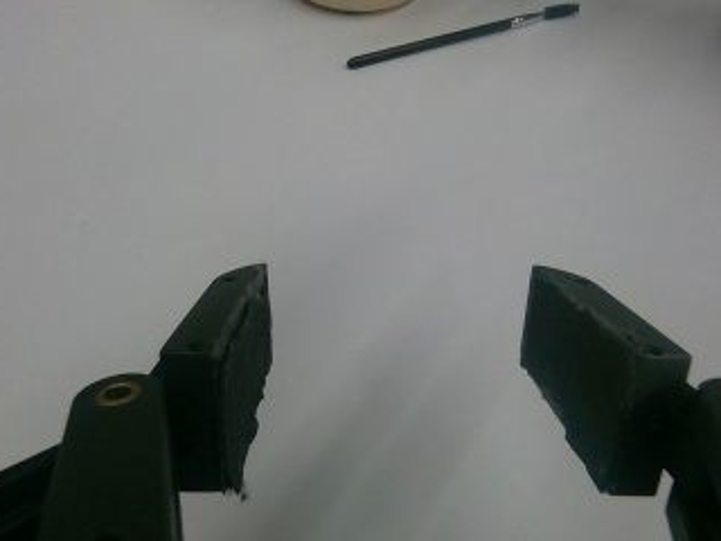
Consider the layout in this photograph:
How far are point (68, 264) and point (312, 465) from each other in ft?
0.430

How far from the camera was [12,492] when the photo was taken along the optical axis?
64mm

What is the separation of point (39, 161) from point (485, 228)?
215 millimetres

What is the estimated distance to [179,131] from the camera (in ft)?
0.817

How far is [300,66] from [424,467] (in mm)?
227

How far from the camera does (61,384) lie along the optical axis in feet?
0.573

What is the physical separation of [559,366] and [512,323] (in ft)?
0.382

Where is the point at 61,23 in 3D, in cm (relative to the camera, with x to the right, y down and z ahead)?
(-18.2, -15.0, 29.4)

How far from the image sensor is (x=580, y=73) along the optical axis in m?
0.298

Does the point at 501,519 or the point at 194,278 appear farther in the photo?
the point at 194,278

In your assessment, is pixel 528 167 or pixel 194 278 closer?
pixel 194 278

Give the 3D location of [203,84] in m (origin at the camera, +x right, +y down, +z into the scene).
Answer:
(-0.087, -0.104, 0.271)

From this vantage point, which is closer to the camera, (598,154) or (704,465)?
(704,465)

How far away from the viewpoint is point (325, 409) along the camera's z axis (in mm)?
176

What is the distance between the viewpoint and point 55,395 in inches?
6.78

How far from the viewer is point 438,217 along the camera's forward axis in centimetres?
22.9

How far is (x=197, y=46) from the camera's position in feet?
0.947

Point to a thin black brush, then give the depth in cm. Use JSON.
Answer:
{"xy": [463, 34], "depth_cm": 30.7}
